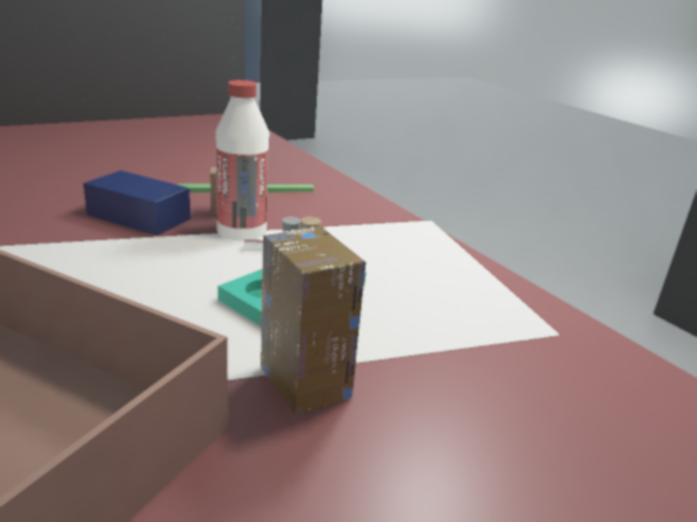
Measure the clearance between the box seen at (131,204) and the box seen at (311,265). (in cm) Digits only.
28.1
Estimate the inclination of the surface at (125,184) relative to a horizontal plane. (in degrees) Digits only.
0
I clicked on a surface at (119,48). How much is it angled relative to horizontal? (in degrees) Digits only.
90
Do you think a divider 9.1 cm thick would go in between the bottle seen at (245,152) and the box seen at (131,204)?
No.
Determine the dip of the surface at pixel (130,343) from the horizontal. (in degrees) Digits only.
90
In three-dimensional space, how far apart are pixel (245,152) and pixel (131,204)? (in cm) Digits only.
15.3
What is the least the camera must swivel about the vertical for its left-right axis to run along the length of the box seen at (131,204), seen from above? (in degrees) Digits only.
25
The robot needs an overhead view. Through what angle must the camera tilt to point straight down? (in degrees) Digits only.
64
